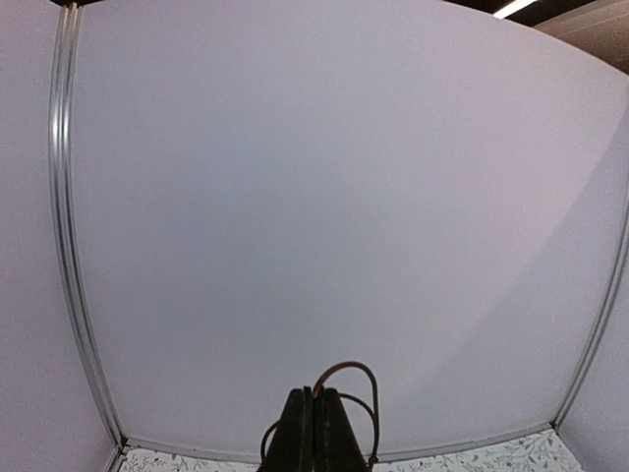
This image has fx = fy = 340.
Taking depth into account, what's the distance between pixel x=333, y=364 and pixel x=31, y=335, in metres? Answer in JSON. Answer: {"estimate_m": 0.549}
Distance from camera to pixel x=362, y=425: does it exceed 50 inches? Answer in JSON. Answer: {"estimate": false}
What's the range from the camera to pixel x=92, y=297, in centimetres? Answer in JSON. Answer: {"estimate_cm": 54.7}
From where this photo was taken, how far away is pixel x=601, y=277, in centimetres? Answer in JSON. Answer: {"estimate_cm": 58.9}
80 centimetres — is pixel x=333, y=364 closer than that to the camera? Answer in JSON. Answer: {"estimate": true}
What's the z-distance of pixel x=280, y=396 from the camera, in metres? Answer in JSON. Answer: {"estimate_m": 0.612}
